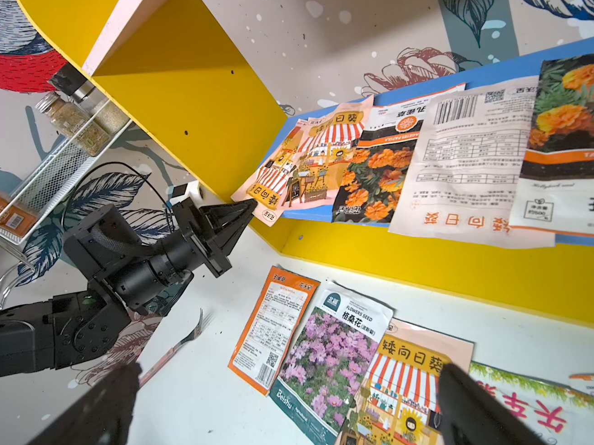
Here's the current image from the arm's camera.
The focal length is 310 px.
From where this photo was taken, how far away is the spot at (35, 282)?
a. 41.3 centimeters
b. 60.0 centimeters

b.

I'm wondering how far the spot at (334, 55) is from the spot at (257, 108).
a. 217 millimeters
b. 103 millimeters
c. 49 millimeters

a.

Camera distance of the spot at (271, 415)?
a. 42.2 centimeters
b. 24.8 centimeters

a.

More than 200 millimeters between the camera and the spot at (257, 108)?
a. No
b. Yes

b.

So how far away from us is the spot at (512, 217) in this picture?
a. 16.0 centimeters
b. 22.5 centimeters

b.

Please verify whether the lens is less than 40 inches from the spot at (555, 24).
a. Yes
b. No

a.

